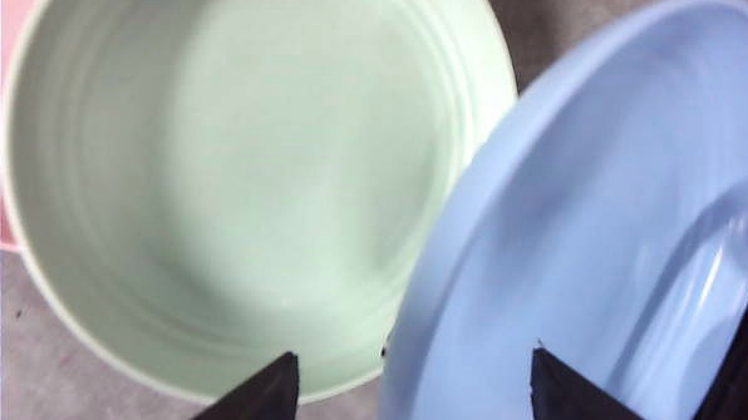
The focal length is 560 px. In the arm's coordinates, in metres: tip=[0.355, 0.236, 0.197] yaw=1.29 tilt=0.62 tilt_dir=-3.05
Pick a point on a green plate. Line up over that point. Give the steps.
Green plate: at (240, 148)
Spot straight below the gripper: (416, 369)
Gap right in the image ~ -0.090 m
Gap up in the image ~ 0.082 m
Image right, in the arm's axes = (cos(yaw), sin(yaw)) = (cos(1.29), sin(1.29)) = (0.277, 0.961)
Image up, in the arm's axes = (-sin(yaw), cos(yaw)) = (-0.961, 0.277)
Move = gap right * image right + gap up * image up = -0.090 * (0.277, 0.961) + 0.082 * (-0.961, 0.277) = (-0.104, -0.064) m
New position = tip + move = (0.355, 0.236) + (-0.104, -0.064) = (0.251, 0.172) m
Distance to move = sqrt((-0.104)**2 + (-0.064)**2) = 0.122 m
Lined up already (within 0.02 m)? 0.122 >= 0.02, so no
